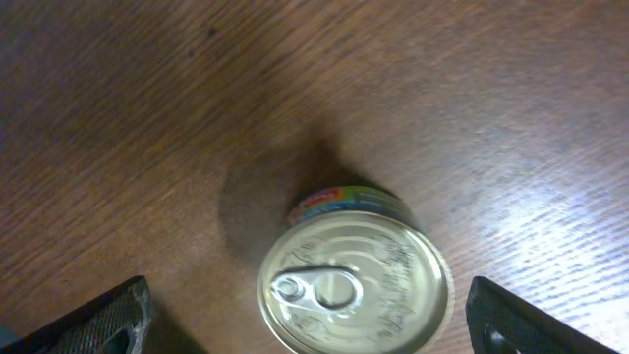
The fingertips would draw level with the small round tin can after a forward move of three centimetres.
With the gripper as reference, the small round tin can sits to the right.
